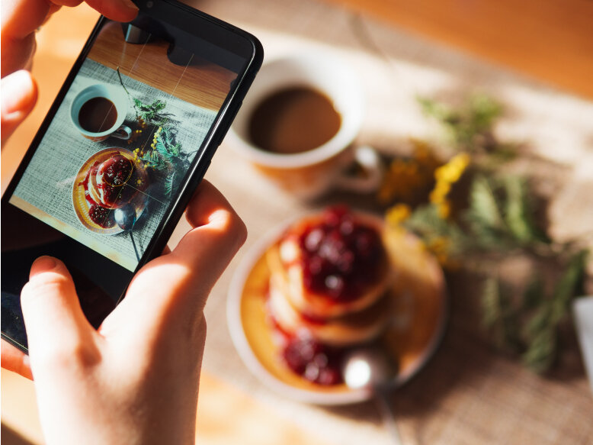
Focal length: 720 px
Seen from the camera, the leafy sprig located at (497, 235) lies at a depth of 54.3 centimeters.
